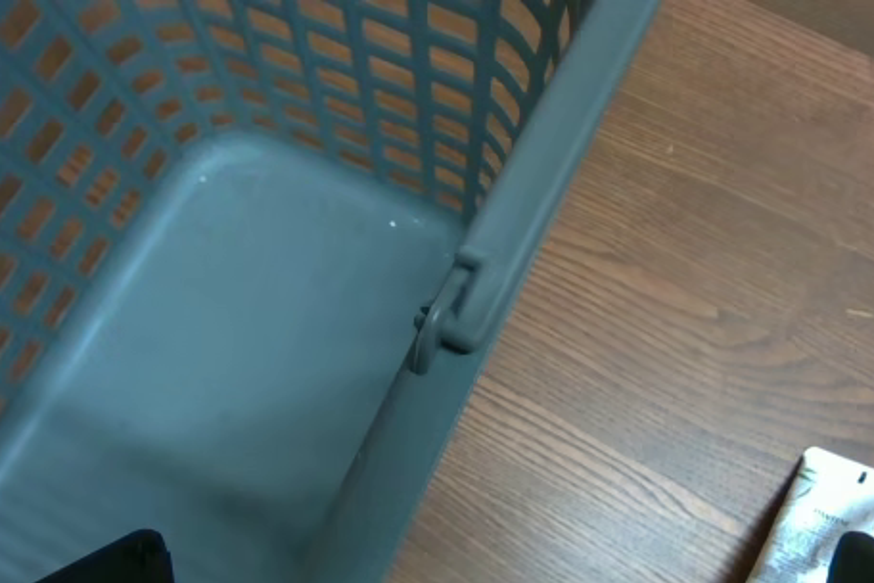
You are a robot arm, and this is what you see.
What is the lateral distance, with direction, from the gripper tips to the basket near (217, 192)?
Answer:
18.8 cm to the left, approximately.
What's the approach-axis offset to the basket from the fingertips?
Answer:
Approx. 35.5 cm.
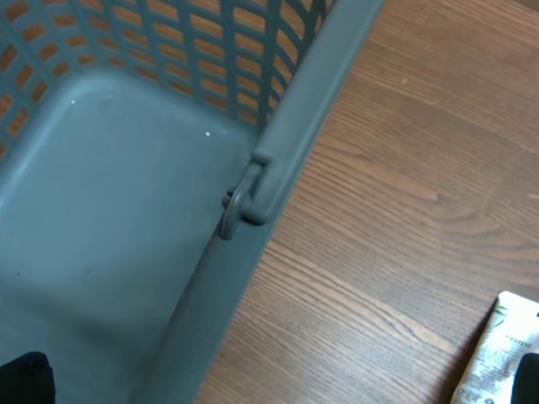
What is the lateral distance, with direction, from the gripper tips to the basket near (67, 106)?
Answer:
20.3 cm to the left, approximately.
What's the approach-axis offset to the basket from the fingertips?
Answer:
Approx. 35.4 cm.
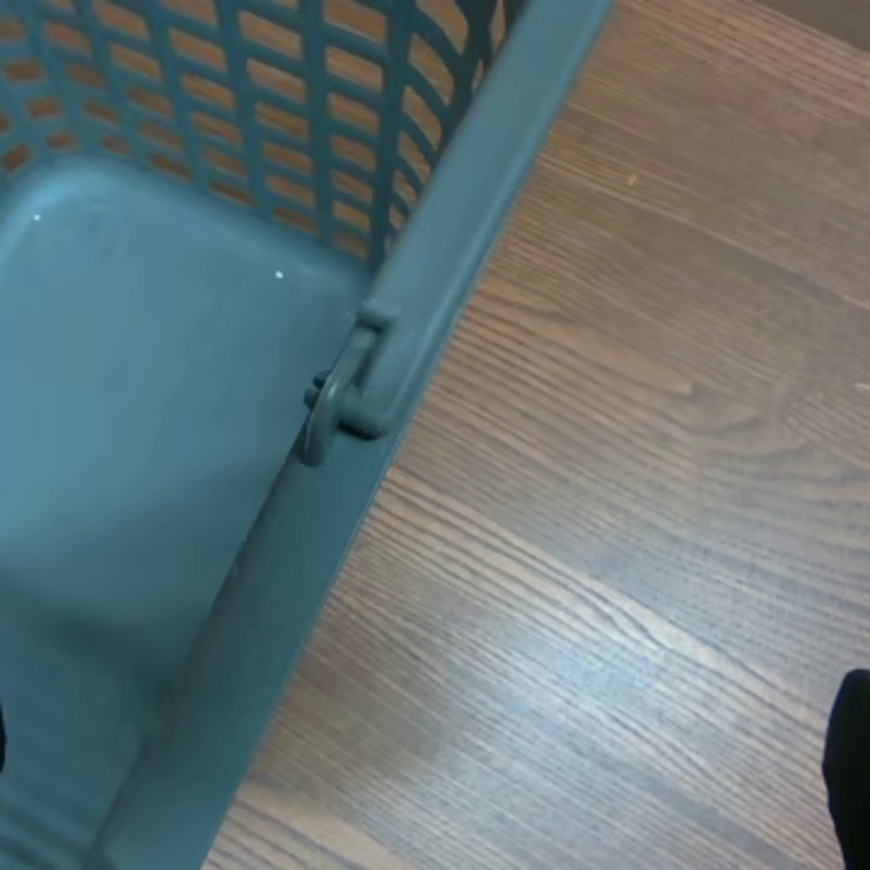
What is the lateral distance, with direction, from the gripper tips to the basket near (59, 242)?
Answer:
18.6 cm to the left, approximately.
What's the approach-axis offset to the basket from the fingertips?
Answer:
Approx. 35.1 cm.
